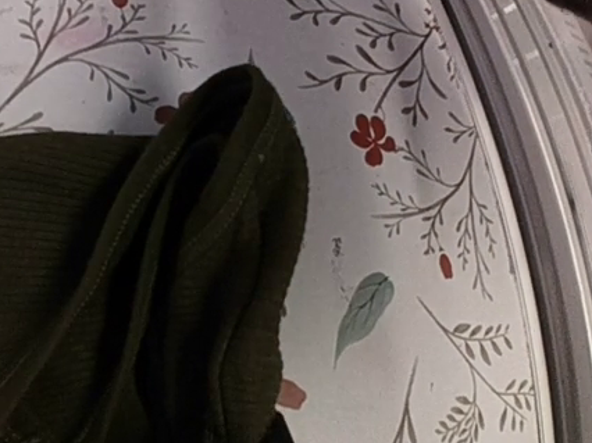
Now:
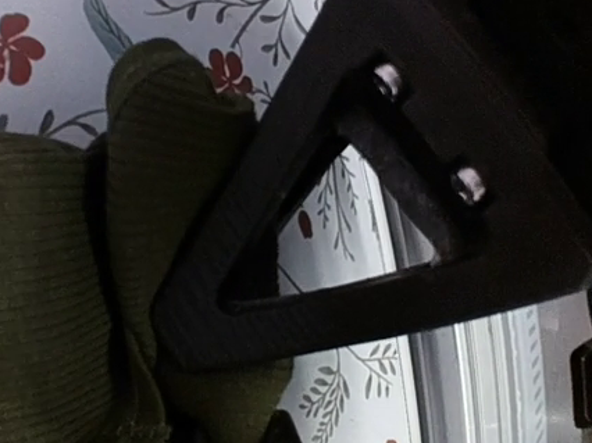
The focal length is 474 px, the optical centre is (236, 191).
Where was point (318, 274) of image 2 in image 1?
[459, 313]
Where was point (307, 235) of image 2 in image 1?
[448, 276]
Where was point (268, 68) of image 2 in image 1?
[409, 128]
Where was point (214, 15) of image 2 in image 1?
[358, 85]
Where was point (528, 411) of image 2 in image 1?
out of view
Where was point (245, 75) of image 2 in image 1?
[388, 136]
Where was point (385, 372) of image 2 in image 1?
[520, 407]
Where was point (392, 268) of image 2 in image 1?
[531, 307]
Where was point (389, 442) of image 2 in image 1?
out of view
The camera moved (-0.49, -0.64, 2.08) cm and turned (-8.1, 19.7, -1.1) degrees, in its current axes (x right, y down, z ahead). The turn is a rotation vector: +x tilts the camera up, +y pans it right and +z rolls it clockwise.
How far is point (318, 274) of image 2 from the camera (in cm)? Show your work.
Match in image 1: (459, 313)
Lens distortion: too large to triangulate
Depth ≈ 14.0 cm
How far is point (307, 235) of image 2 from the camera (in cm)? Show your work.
Match in image 1: (448, 276)
Lens distortion: too large to triangulate
Depth ≈ 14.0 cm
